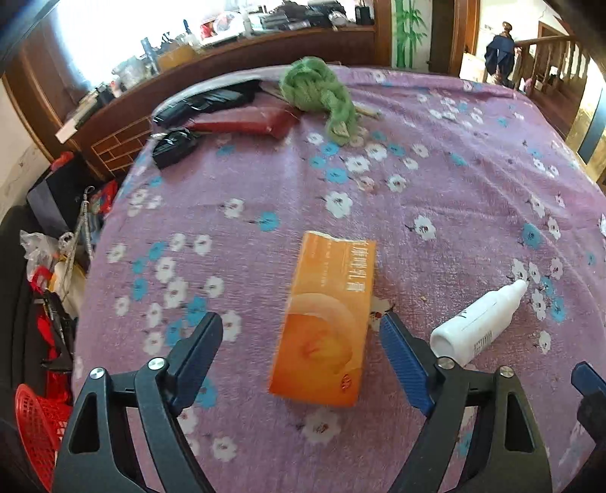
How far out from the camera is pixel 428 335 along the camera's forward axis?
12.9 centimetres

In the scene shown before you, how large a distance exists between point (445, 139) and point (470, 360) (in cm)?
24.8

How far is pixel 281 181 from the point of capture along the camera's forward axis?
212mm

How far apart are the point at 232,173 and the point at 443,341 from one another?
0.238m

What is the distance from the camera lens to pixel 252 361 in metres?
0.138

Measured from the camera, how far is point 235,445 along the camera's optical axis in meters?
0.109

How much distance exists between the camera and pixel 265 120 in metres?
0.243

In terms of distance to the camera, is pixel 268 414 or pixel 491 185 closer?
pixel 268 414

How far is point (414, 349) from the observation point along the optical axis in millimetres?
79

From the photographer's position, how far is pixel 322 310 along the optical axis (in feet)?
0.410

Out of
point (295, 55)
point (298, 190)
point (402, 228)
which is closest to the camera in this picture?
point (402, 228)

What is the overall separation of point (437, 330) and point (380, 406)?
5.7 centimetres

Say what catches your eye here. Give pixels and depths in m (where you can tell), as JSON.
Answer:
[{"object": "green cloth", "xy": [322, 90], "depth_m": 0.232}, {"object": "purple flowered bedspread", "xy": [455, 181], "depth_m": 0.188}, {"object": "orange cardboard box", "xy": [326, 319], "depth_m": 0.122}, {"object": "red basket", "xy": [34, 429]}, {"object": "red case", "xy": [246, 121], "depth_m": 0.246}, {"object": "white spray bottle", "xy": [477, 322], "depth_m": 0.101}]

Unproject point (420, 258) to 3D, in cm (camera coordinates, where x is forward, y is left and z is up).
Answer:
(15.7, -8.8, -0.4)

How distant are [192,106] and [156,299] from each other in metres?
0.314

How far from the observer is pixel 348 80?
30.4cm

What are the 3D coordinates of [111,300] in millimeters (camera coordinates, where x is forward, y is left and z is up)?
(172, 190, -48)

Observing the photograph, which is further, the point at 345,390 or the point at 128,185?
the point at 128,185
